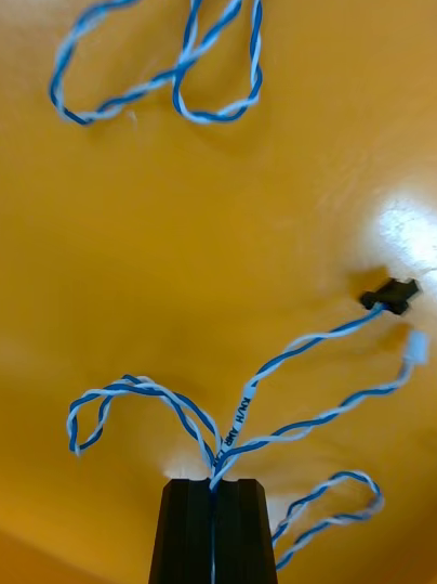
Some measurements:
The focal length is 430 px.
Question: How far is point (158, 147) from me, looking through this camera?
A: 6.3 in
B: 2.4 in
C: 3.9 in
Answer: C: 3.9 in

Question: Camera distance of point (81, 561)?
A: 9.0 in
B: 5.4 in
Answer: B: 5.4 in

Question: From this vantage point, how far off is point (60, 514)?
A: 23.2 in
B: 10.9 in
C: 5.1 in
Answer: C: 5.1 in

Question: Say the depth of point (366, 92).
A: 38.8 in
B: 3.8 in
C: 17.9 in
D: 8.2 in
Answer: B: 3.8 in

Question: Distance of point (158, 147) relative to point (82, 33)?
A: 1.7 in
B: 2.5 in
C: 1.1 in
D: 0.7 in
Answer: C: 1.1 in

